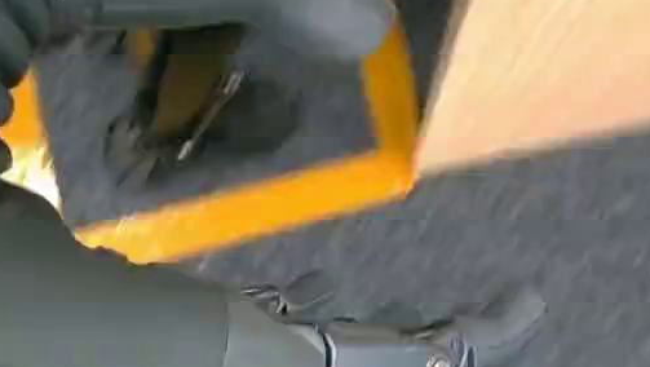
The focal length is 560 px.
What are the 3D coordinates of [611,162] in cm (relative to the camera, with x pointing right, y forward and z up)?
(39.2, 72.1, 2.9)

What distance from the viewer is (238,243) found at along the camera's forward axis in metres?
0.754

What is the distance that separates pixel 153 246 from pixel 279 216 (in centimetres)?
16.9

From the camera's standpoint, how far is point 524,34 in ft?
1.026

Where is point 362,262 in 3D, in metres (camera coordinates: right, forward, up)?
(0.051, 0.735, -0.105)

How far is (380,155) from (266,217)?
172mm

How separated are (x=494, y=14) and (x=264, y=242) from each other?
0.526 m

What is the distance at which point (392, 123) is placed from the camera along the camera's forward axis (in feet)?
2.485

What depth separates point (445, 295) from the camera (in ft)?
2.361

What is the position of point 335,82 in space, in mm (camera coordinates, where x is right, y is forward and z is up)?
(16, 771, 139)

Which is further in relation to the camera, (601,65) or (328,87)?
(328,87)

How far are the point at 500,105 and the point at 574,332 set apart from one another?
1.290ft

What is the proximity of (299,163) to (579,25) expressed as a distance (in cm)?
48.6

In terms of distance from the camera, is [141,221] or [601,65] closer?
[601,65]

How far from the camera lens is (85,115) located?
2.597 feet

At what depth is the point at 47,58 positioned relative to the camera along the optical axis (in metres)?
0.802

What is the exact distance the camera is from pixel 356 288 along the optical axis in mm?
732

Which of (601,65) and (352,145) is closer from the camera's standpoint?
(601,65)

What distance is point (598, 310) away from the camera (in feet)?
2.293

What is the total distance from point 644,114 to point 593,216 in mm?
150

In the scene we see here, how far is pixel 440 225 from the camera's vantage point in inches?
28.82
